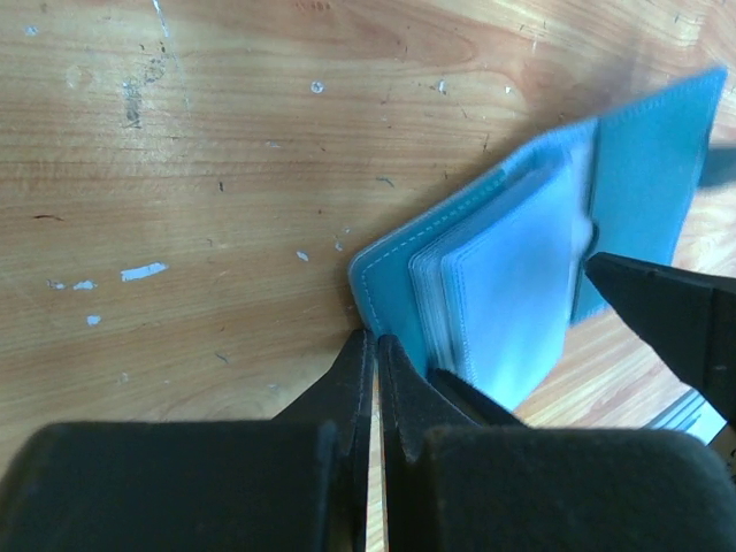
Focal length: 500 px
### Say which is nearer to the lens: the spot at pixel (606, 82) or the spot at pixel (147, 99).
The spot at pixel (147, 99).

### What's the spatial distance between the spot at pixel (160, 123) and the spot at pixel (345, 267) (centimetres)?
6.1 cm.

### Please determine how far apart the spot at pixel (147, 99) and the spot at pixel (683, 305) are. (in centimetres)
17.6 cm.

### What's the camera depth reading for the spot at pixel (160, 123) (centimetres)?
9.4 cm.

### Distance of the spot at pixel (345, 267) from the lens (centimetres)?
13.7 cm.

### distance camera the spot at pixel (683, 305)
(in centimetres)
17.0 cm.

